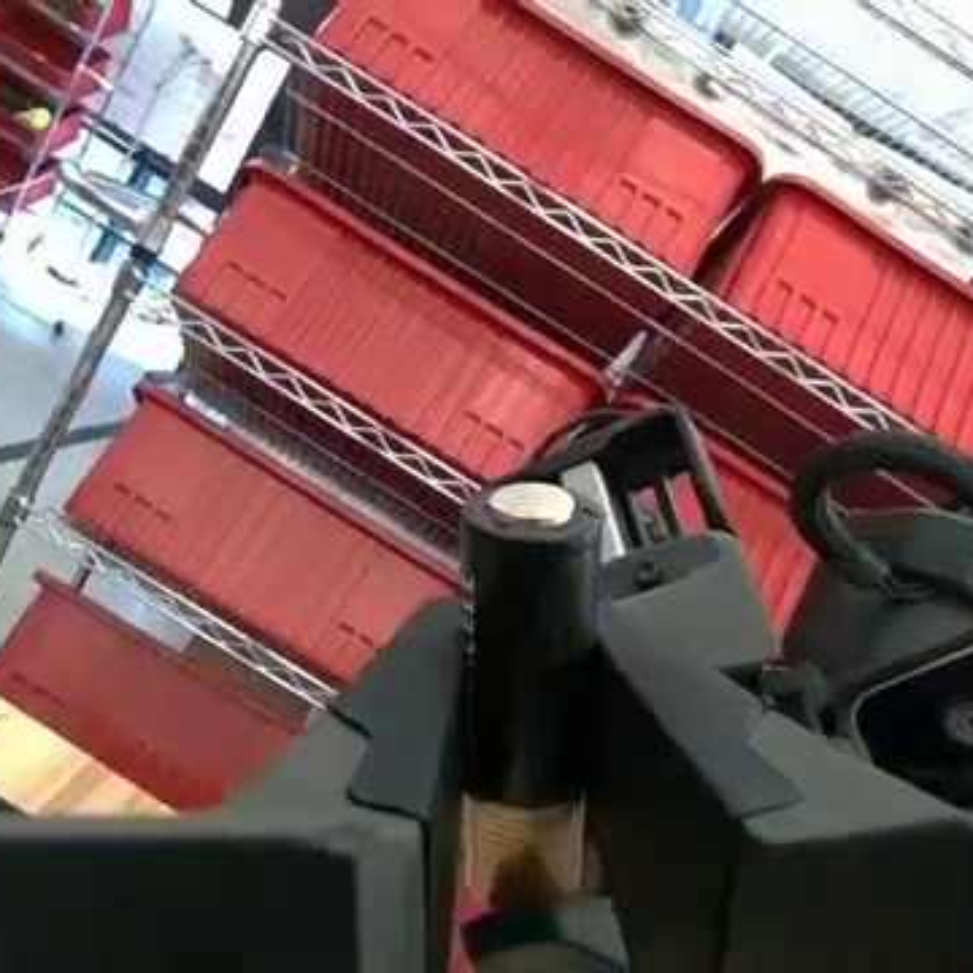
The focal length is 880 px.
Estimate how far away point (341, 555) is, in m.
1.138
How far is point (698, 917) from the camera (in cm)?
6.5
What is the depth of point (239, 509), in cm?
114.0
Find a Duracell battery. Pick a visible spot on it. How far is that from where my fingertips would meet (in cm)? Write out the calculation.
Where the fingertips would meet: at (525, 649), depth: about 11.0 cm
Duracell battery: at (531, 531), depth: about 8.8 cm
Ahead = object depth - fingertip depth = 8.8 - 11.0 = -2.2 cm
Right of the fingertips: about -0.1 cm
Down from the fingertips: about -1.6 cm
Straight-line distance = sqrt(ahead^2 + right^2 + down^2) = sqrt((-2.2)^2 + (-0.1)^2 + (-1.6)^2) = 2.7 cm
